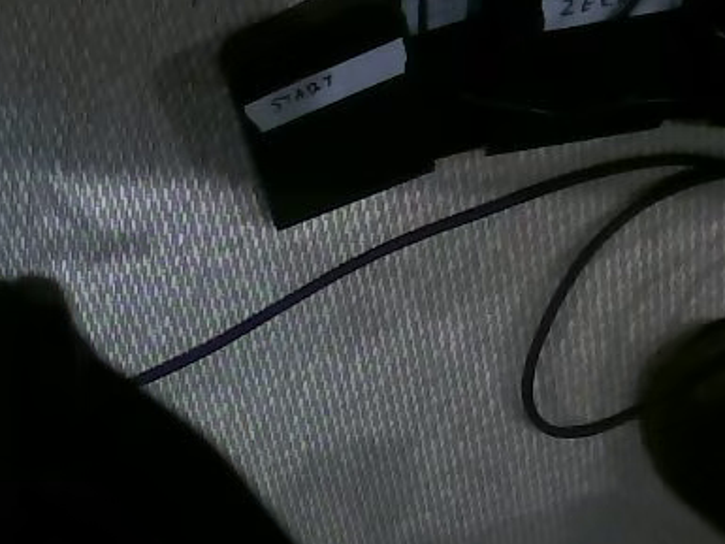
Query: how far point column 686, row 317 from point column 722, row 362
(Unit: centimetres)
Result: 4.8 centimetres
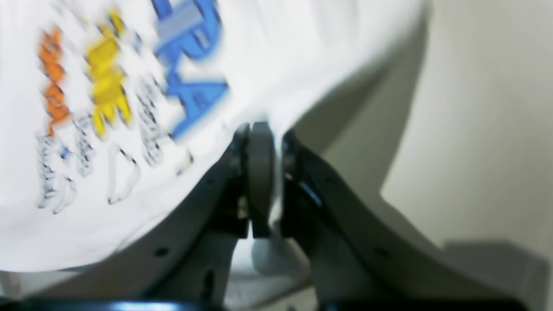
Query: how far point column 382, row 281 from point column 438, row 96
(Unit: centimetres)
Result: 15.1 centimetres
